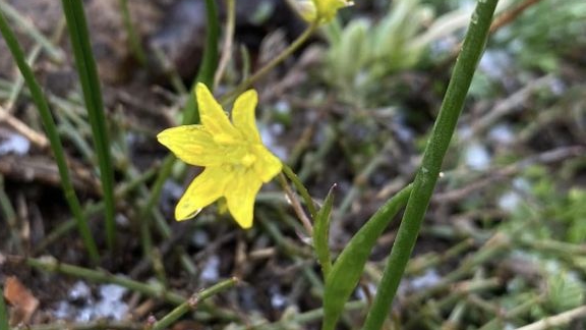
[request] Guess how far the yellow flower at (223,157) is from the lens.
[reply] 18.0cm.
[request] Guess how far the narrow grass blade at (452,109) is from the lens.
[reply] 15.8cm.
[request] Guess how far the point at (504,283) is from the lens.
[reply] 25.3cm.
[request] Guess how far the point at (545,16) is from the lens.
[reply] 31.0cm.
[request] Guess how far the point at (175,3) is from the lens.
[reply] 30.2cm.
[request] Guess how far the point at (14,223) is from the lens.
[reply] 23.0cm.
